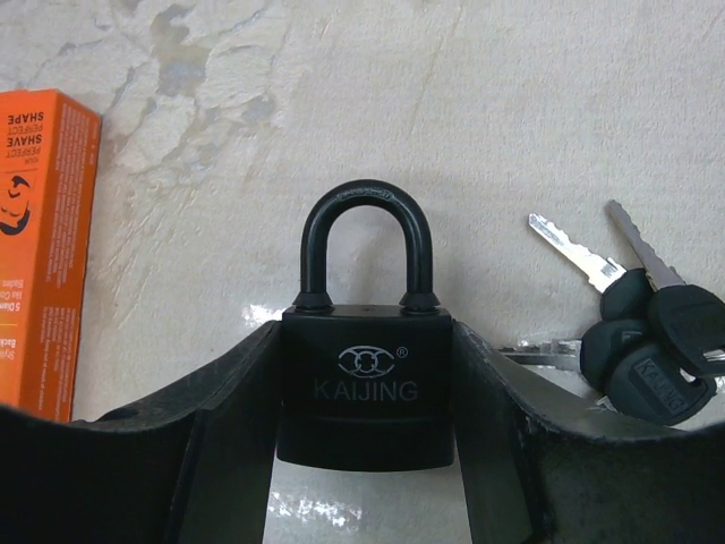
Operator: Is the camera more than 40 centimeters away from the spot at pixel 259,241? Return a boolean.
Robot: False
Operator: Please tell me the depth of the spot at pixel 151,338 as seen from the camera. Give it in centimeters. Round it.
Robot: About 19 centimeters.
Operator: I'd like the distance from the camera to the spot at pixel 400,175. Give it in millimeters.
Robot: About 174 millimeters.
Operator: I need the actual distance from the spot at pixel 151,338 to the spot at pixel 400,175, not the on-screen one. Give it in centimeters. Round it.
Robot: About 12 centimeters.
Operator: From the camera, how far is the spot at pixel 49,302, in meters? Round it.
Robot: About 0.18 meters.
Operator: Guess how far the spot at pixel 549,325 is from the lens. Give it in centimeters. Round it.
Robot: About 16 centimeters.
